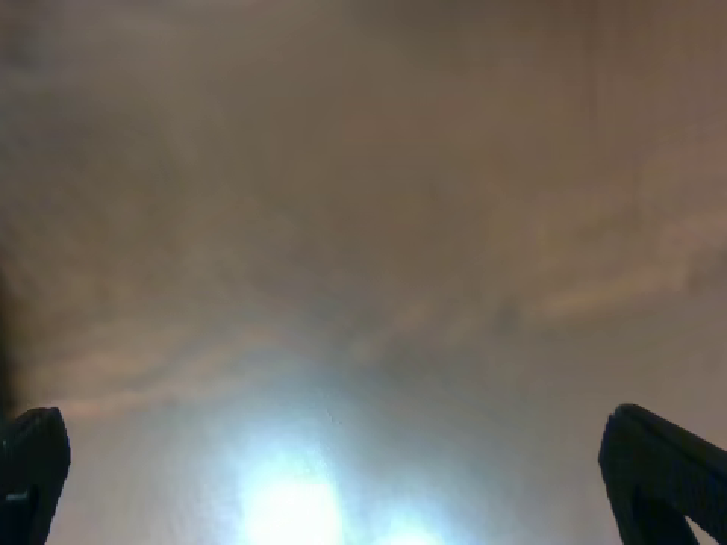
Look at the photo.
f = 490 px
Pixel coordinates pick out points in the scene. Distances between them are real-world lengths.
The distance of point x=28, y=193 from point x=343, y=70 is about 23.5 centimeters.
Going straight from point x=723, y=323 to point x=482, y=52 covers 21.3 centimeters.
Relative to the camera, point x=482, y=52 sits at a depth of 29.8 centimeters.
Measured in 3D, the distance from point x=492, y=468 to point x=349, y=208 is 18.8 centimeters.
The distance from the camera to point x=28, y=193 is 33.1 centimeters.
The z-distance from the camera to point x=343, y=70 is 30.6 centimeters.
